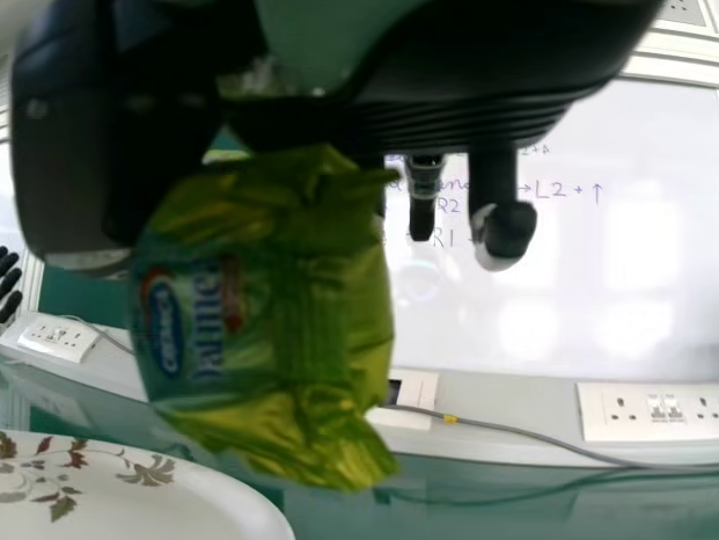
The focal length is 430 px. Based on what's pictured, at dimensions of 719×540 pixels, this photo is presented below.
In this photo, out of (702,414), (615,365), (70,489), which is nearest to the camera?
(70,489)

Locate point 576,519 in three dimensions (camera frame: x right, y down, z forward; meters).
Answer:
(0.176, 0.210, 0.297)

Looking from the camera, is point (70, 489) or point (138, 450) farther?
point (138, 450)

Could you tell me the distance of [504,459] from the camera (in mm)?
430

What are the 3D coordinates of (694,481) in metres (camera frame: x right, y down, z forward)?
(0.339, 0.222, 0.330)

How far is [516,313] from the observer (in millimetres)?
542

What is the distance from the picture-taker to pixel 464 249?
58.3 centimetres

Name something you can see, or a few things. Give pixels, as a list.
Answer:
- packet [273,326]

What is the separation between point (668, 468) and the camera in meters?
0.363

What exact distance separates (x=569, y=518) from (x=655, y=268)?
14.34 inches

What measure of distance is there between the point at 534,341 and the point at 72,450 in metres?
0.518

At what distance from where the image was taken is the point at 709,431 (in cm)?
37.1

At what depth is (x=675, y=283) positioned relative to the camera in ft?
1.585

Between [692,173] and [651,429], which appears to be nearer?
[651,429]

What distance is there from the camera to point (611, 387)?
0.459 metres

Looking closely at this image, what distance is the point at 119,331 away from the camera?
0.698 m

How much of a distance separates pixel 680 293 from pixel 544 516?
365 millimetres

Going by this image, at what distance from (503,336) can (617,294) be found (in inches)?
6.47
